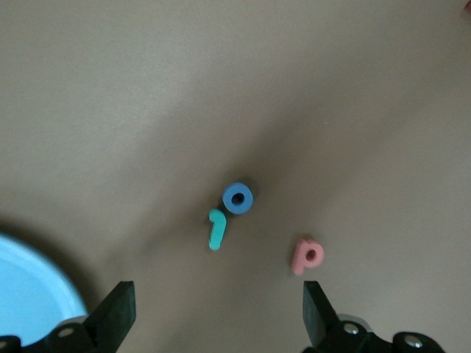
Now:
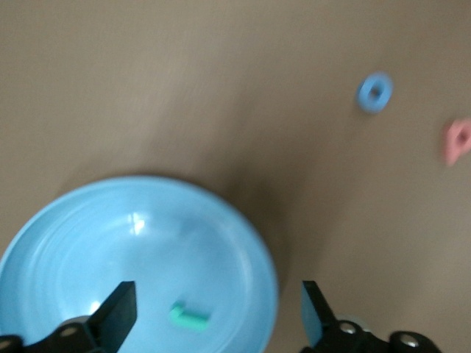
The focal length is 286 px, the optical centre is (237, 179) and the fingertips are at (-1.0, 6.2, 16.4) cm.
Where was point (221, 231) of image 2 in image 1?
[49, 288]
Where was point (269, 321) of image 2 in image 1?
out of view
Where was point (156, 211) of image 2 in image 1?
out of view
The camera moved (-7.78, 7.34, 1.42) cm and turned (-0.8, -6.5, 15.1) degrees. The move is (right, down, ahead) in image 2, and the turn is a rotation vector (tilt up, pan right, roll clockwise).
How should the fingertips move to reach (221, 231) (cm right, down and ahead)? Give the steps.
Match in image 1: (49, 288)
Lens distortion: small
Without the rotation = (49, 288) rotated by (0.8, 6.5, -15.1) degrees = (124, 316)
Disparity in x = 124 - 221 = -97 px
Pixels from centre = 124 - 237 = -113 px
Depth = (focal length * move right - pixels from centre * move ahead) / disparity = (286 * (-7.78) - (-113) * 1.42) / (-97) = (-2225.08 - (-160.46)) / (-97) = -2064.62 / (-97) = 21.3 cm
Right of the camera = (x - centre x) * depth / focal length = (221 - 237) * 21.3 / 286 = -1.2 cm
Down from the camera = (y - centre y) * depth / focal length = (231 - 179) * 21.3 / 286 = 3.9 cm
Offset = (right, down, depth) - fingertips = (-1.2, 3.9, 21.3) - (-1.0, 6.2, 16.4) = (-0.2, -2.3, 4.9) cm
Between the fingers? no
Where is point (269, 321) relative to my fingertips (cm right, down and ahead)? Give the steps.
Match in image 1: out of view, so can't triangulate
Depth by eye ≈ 22.2 cm
Right of the camera = (x - centre x) * depth / focal length = (269 - 237) * 22.2 / 286 = 2.5 cm
Down from the camera = (y - centre y) * depth / focal length = (321 - 179) * 22.2 / 286 = 11.0 cm
Offset = (right, down, depth) - fingertips = (2.5, 11.0, 22.2) - (-1.0, 6.2, 16.4) = (3.5, 4.8, 5.8) cm
Between the fingers? no
